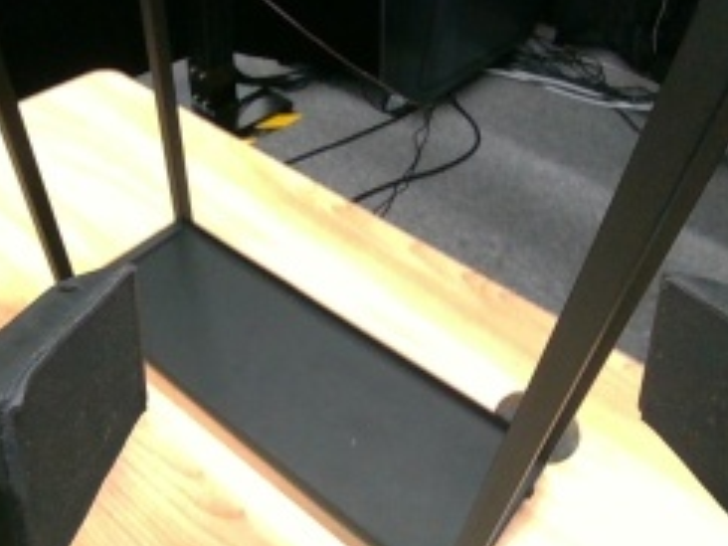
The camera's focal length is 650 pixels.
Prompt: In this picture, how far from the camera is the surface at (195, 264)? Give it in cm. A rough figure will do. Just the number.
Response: 38

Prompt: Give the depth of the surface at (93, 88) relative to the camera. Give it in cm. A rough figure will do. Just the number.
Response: 54

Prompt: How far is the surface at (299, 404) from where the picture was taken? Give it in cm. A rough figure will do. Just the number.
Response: 32

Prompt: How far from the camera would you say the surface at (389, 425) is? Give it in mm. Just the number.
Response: 313

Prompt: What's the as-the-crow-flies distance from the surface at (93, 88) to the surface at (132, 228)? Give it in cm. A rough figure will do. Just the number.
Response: 19

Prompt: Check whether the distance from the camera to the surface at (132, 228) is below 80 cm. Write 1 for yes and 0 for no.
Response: 1

